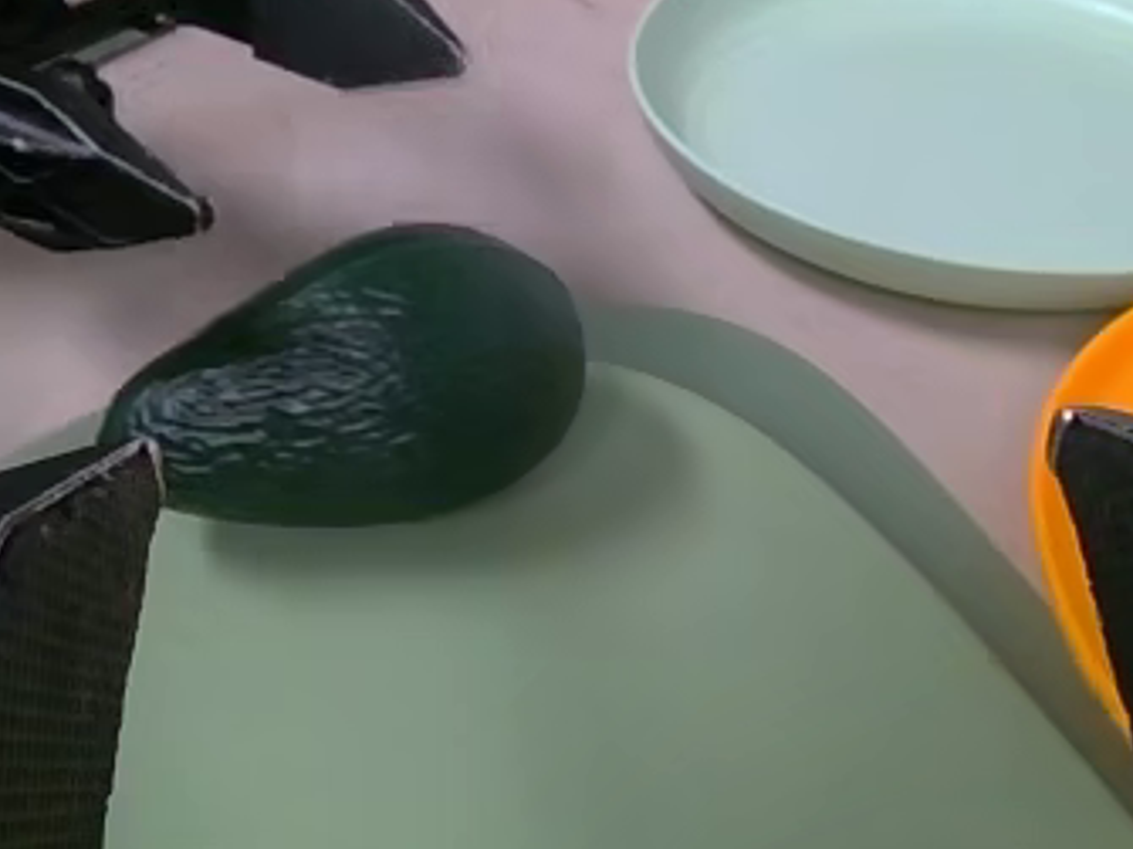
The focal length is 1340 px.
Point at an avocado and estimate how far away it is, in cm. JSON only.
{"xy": [400, 380], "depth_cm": 23.5}
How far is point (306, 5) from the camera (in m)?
0.29
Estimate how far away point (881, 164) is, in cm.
35.2
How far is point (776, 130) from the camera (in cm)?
36.9
